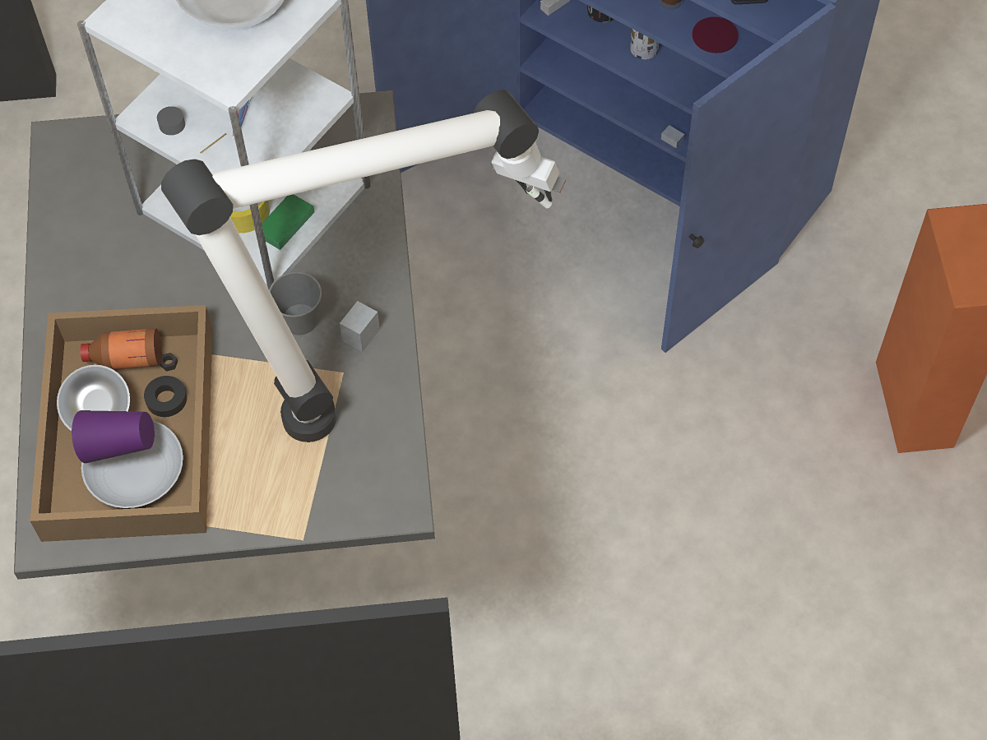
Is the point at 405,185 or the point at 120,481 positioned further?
the point at 405,185

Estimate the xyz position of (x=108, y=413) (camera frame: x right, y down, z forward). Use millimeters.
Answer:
(-601, 69, 2780)

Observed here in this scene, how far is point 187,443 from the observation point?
2.893m

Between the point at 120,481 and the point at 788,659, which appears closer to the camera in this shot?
the point at 120,481

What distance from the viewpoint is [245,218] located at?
10.020ft

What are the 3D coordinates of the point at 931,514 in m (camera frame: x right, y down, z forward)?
(0.932, 0.307, 3.791)

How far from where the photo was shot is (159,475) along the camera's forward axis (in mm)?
2860

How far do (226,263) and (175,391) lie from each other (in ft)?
1.850

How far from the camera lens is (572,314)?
4.057m

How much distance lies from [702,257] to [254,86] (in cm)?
138.5

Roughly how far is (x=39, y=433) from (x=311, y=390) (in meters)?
0.441

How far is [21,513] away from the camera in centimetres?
283.6

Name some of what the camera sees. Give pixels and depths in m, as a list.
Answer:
- nut (169, 358): 2.969 m

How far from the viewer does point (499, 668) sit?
3627 millimetres

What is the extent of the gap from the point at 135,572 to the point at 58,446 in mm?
905

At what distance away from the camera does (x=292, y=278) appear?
9.764ft

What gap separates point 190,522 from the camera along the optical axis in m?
2.780

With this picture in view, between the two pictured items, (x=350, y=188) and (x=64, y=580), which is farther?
(x=64, y=580)
